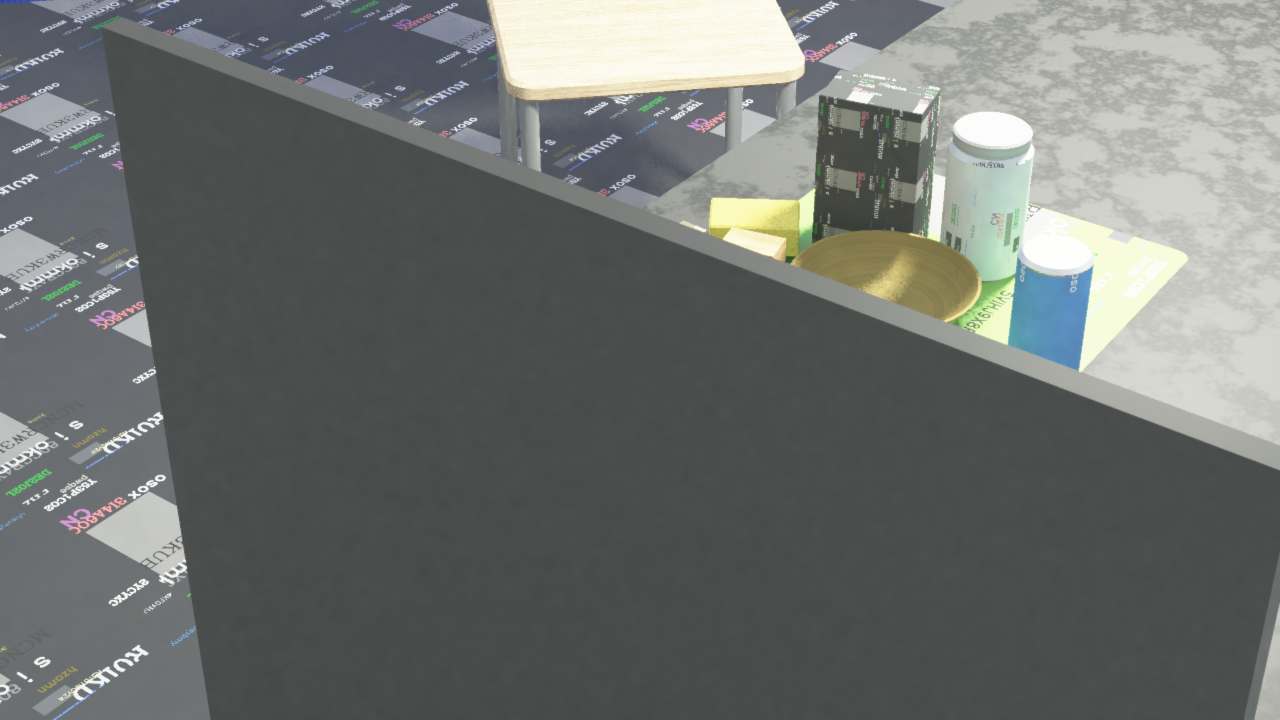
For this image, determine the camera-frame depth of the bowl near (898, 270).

~2.00 meters.

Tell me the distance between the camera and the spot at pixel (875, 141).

~1.98 meters.

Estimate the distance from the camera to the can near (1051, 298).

~1.80 meters.

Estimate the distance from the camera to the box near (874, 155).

~1.99 meters.

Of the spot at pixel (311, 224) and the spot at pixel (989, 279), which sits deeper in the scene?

The spot at pixel (989, 279).

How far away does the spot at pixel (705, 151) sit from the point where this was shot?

~3.78 meters.

